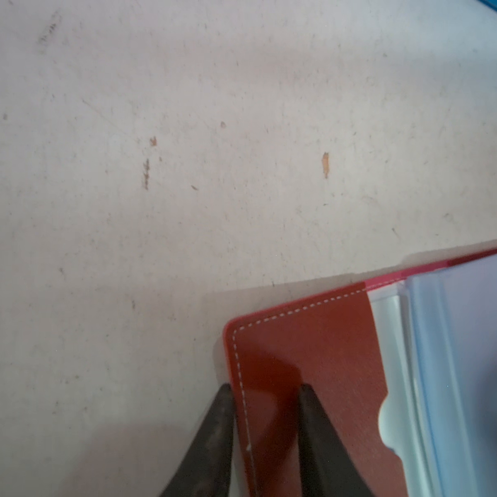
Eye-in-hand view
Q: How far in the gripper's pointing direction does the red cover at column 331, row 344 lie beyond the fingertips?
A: Approximately 0.6 in.
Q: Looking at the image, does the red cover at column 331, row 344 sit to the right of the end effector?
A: yep
